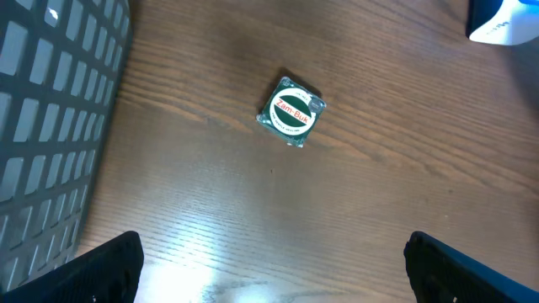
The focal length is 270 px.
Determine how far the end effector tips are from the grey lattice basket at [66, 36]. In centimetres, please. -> Roughly 19.2 centimetres.
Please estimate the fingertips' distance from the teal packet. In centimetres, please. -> Roughly 24.1 centimetres.
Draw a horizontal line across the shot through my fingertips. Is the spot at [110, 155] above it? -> Yes.
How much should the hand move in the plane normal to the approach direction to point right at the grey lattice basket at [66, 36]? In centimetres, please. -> Left: 13.5 centimetres, then up: 6.2 centimetres.
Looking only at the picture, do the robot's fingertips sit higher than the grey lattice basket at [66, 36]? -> No.
